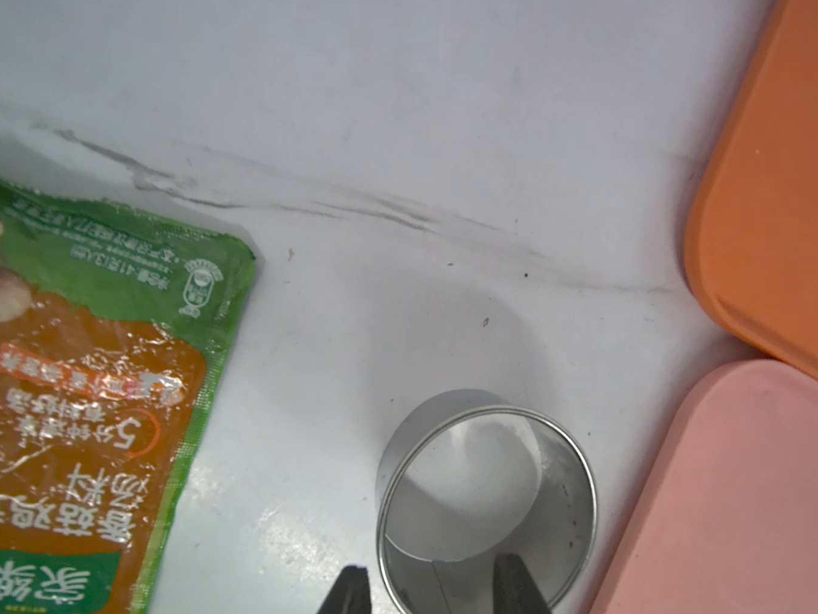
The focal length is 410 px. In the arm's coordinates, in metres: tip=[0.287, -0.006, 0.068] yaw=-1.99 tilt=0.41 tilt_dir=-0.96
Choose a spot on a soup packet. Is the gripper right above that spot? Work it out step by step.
Soup packet: at (64, 424)
Going straight down, the gripper lands at: (369, 475)
Error right in the image ~ -0.093 m
Error up in the image ~ 0.024 m
Image right, in the arm's axes = (cos(yaw), sin(yaw)) = (cos(-1.99), sin(-1.99)) = (-0.407, -0.913)
Image up, in the arm's axes = (-sin(yaw), cos(yaw)) = (0.913, -0.407)
Move = error right * image right + error up * image up = -0.093 * (-0.407, -0.913) + 0.024 * (0.913, -0.407) = (0.060, 0.075) m
Target = tip + move = (0.287, -0.006) + (0.060, 0.075) = (0.347, 0.069) m
Distance to move = sqrt(0.060**2 + 0.075**2) = 0.096 m
Lined up (within 0.02 m)? 0.096 >= 0.02, so no
